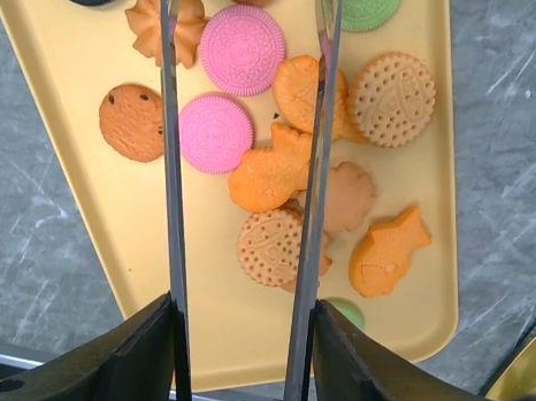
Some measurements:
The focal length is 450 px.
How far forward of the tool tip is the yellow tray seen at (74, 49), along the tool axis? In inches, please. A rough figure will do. Along the tool axis, the yellow tray seen at (74, 49) sits beyond the tool tip by 6 in.
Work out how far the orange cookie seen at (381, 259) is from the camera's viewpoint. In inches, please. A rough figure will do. The orange cookie seen at (381, 259) appears at a camera distance of 11 in.
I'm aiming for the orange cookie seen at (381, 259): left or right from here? With respect to the fingers, the orange cookie seen at (381, 259) is located on the right.
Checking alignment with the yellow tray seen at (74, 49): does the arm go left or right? The side of the gripper that the yellow tray seen at (74, 49) is on is the left.
